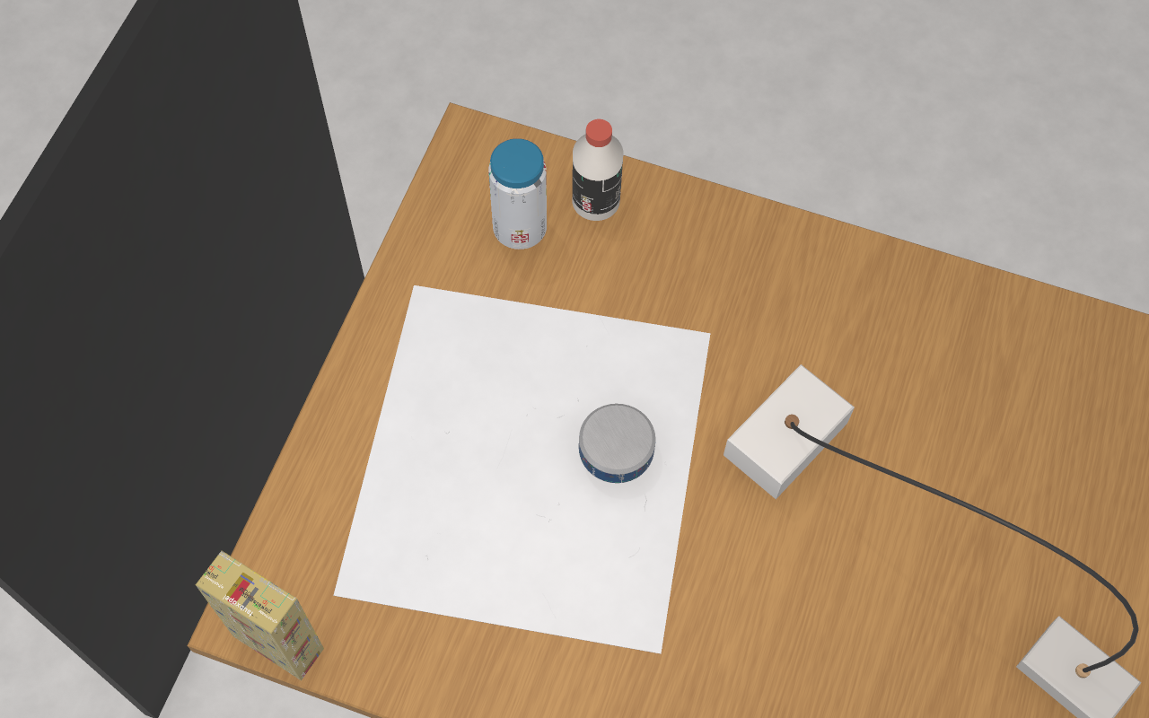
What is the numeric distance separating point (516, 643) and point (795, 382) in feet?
1.382

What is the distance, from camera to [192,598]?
6.919ft

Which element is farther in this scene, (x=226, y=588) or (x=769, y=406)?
(x=769, y=406)

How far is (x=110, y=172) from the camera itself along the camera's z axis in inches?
58.37

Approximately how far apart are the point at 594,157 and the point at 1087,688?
2.563ft

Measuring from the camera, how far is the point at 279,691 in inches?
84.51

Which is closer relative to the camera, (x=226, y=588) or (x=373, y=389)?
(x=226, y=588)

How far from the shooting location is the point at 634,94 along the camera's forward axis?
2.625 meters

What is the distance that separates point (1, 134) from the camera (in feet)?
8.441

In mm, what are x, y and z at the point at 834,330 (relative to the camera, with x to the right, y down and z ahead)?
(305, -33, 1722)

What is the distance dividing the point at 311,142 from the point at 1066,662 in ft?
3.814

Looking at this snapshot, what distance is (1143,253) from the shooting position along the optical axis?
2490 mm

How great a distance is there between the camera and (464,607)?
5.147 ft

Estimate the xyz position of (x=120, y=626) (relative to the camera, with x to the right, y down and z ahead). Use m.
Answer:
(-0.582, 0.343, 1.882)

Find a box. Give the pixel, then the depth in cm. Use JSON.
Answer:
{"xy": [260, 615], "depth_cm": 137.8}

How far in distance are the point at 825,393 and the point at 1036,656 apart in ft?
1.161

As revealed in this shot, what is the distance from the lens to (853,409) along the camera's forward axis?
5.354 feet

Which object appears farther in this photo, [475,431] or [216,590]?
[475,431]

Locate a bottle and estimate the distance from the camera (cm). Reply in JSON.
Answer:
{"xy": [597, 172], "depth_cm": 169.1}
